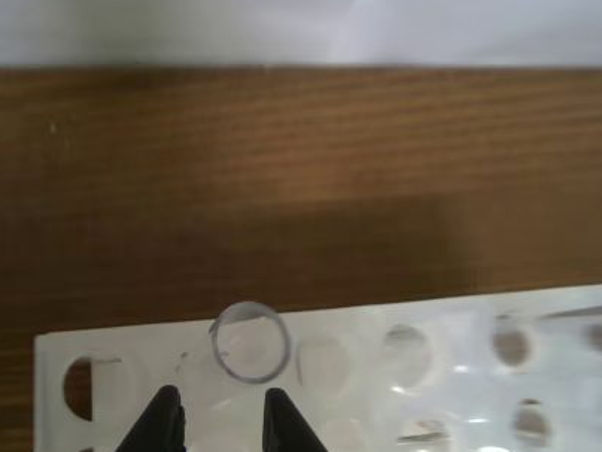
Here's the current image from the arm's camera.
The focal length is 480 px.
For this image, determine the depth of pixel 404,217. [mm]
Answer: Around 259 mm.
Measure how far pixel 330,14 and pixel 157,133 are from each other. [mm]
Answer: Around 104 mm.
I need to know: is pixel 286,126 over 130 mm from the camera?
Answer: Yes.
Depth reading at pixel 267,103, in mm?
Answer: Around 261 mm.
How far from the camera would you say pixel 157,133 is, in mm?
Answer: Around 241 mm.
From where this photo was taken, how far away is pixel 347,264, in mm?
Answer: Around 243 mm.
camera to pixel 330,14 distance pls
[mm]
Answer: Around 247 mm.
